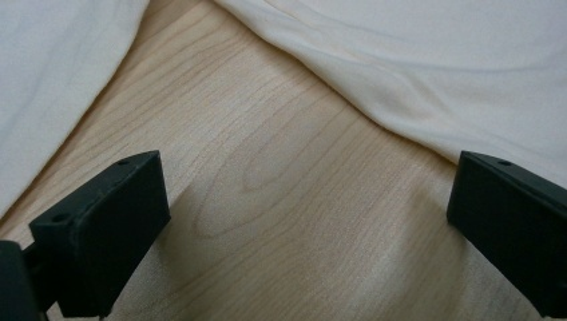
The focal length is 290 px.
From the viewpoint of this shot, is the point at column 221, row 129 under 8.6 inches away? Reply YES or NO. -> YES
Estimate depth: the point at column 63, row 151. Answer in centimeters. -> 10.4 centimeters
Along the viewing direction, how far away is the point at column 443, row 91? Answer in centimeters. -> 11.5 centimeters
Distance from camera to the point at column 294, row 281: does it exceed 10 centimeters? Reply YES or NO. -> NO
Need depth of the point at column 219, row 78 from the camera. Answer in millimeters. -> 118 millimeters
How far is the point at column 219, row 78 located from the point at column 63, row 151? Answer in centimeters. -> 6.4 centimeters
